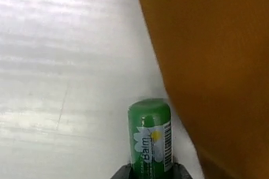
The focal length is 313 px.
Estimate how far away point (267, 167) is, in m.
0.132
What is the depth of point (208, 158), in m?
0.137
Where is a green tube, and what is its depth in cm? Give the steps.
Position in the image: (149, 139)
Opposite edges: (134, 174), (172, 172)
Apparent size = √((172 - 134)² + (174 - 172)²) = 38 px
True size ≈ 1.6 cm
Distance = focal length × true size / apparent size = 313 × 1.6 / 38 = 13.2 cm
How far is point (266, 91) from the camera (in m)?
0.122
